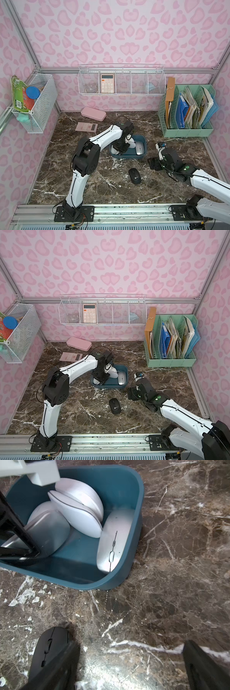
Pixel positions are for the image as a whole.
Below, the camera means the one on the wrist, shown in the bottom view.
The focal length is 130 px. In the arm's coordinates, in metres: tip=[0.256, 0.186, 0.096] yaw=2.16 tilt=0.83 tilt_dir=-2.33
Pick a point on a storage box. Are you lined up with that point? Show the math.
Storage box: at (125, 488)
Going straight down, the gripper lands at: (145, 638)
Error right in the picture: about -0.016 m
Error up in the picture: about 0.198 m
Picture right, in the arm's axes = (cos(yaw), sin(yaw)) = (cos(2.16), sin(2.16)) = (-0.556, 0.831)
Picture up, in the arm's axes = (-sin(yaw), cos(yaw)) = (-0.831, -0.556)
Move = error right * picture right + error up * picture up = -0.016 * (-0.556, 0.831) + 0.198 * (-0.831, -0.556) = (-0.156, -0.123) m
Target = tip + move = (0.256, 0.186) + (-0.156, -0.123) = (0.100, 0.063) m
Distance to move = sqrt((-0.156)^2 + (-0.123)^2) = 0.199 m
Lined up (within 0.02 m)? 0.199 >= 0.02, so no
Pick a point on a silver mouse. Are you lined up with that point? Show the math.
Silver mouse: at (50, 533)
Going straight down, the gripper lands at: (145, 638)
Error right in the picture: about -0.140 m
Error up in the picture: about 0.144 m
Picture right, in the arm's axes = (cos(yaw), sin(yaw)) = (cos(2.16), sin(2.16)) = (-0.556, 0.831)
Picture up, in the arm's axes = (-sin(yaw), cos(yaw)) = (-0.831, -0.556)
Move = error right * picture right + error up * picture up = -0.140 * (-0.556, 0.831) + 0.144 * (-0.831, -0.556) = (-0.042, -0.196) m
Target = tip + move = (0.256, 0.186) + (-0.042, -0.196) = (0.214, -0.010) m
Distance to move = sqrt((-0.042)^2 + (-0.196)^2) = 0.200 m
Lined up (within 0.02 m)? 0.200 >= 0.02, so no
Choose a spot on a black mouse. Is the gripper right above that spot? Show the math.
Black mouse: at (50, 647)
Going straight down, the gripper lands at: (145, 638)
Error right in the picture: about -0.127 m
Error up in the picture: about -0.011 m
Picture right, in the arm's axes = (cos(yaw), sin(yaw)) = (cos(2.16), sin(2.16)) = (-0.556, 0.831)
Picture up, in the arm's axes = (-sin(yaw), cos(yaw)) = (-0.831, -0.556)
Move = error right * picture right + error up * picture up = -0.127 * (-0.556, 0.831) + (-0.011) * (-0.831, -0.556) = (0.080, -0.099) m
Target = tip + move = (0.256, 0.186) + (0.080, -0.099) = (0.336, 0.087) m
Distance to move = sqrt(0.080^2 + (-0.099)^2) = 0.127 m
Lined up (within 0.02 m)? 0.127 >= 0.02, so no
